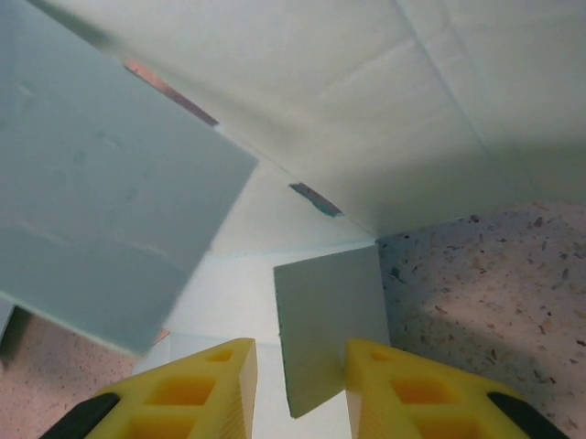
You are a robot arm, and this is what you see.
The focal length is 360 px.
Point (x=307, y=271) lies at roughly 3.4in from the camera.
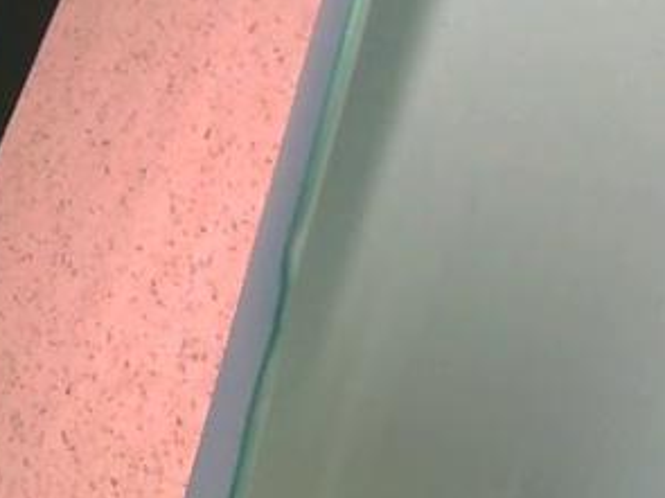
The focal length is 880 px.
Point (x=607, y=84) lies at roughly 4.8in from the camera.
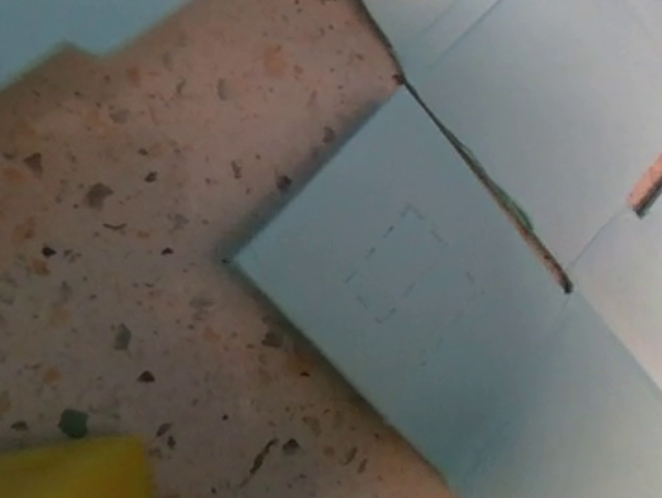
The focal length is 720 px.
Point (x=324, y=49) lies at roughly 4.0in from the camera.
